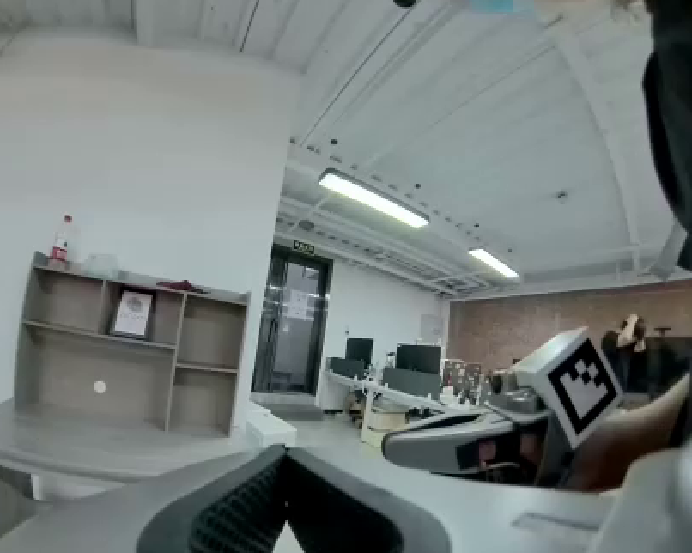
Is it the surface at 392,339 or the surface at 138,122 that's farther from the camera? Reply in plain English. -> The surface at 392,339 is further.
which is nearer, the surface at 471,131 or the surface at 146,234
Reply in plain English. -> I'd say the surface at 146,234.
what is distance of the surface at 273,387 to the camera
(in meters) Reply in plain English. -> Depth: 3.48 m.
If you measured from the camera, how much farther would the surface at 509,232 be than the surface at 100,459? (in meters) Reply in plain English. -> Around 3.04 m, I think.
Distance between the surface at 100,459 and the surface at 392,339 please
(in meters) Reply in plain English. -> It's about 4.72 m.
